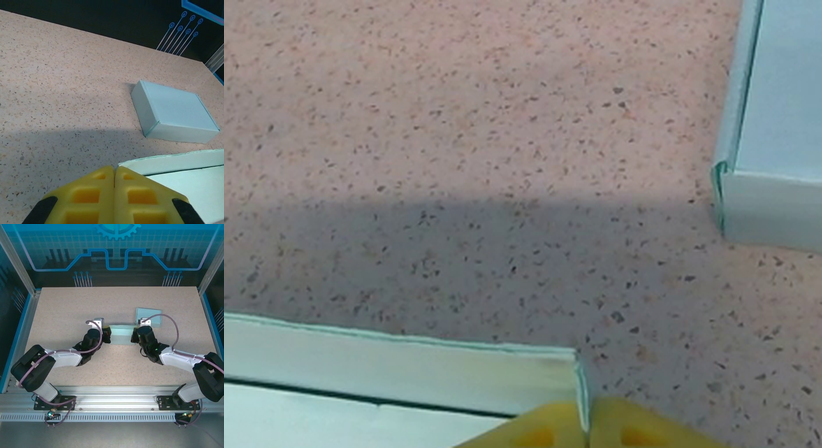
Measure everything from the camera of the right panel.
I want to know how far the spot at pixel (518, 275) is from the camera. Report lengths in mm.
Around 258mm.
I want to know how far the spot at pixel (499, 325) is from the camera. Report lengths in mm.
Around 249mm.
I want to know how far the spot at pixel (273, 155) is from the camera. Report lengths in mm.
Around 330mm.
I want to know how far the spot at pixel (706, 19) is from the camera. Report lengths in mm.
Around 301mm.
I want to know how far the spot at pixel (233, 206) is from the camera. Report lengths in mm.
Around 319mm.
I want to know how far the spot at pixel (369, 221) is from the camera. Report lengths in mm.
Around 292mm.
